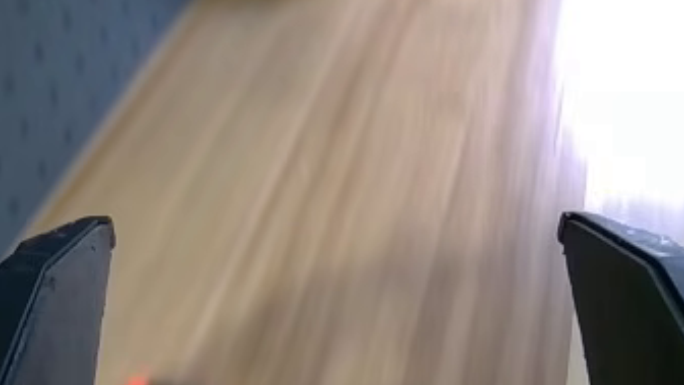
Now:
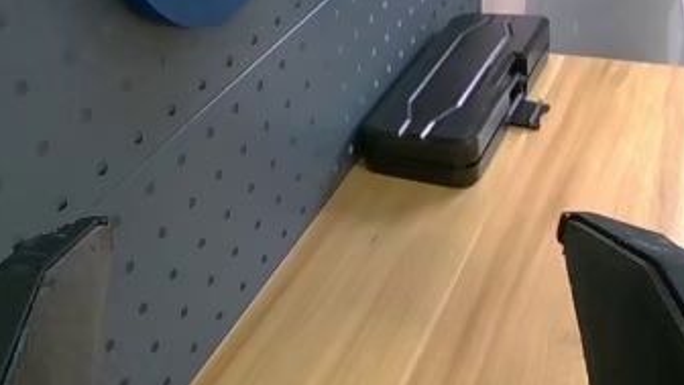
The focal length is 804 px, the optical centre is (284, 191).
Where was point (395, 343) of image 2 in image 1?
[275, 119]
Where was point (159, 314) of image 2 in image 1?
[26, 94]
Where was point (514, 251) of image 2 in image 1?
[387, 29]
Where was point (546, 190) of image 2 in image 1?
out of view
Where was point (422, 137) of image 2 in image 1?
out of view
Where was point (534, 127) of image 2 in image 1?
out of view
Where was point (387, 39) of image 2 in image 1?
out of view
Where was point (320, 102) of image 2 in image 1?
out of view
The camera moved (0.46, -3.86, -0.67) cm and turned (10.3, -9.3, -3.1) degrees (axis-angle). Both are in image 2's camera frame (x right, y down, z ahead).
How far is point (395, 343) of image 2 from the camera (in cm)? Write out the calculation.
Same point in image 1: (275, 119)
Lens distortion: small
Corrected for the turn = (275, 119) rotated by (-10.3, 9.3, 3.1) degrees = (407, 267)
Disparity in y = 267 - 343 = -76 px
Pixels from centre = 267 - 191 = 76 px
Depth = (focal length × move down - pixels from centre × move ahead) / disparity = (804 × (-3.86) - 76 × (-0.67)) / (-76) = (-3103.44 - (-50.92)) / (-76) = -3052.52 / (-76) = 40.2 cm
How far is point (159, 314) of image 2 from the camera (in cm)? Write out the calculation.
Same point in image 1: (26, 94)
Lens distortion: small
Corrected for the turn = (26, 94) rotated by (-10.3, 9.3, 3.1) degrees = (167, 230)
Disparity in y = 230 - 314 = -84 px
Pixels from centre = 230 - 191 = 39 px
Depth = (focal length × move down - pixels from centre × move ahead) / disparity = (804 × (-3.86) - 39 × (-0.67)) / (-84) = (-3103.44 - (-26.13)) / (-84) = -3077.31 / (-84) = 36.6 cm
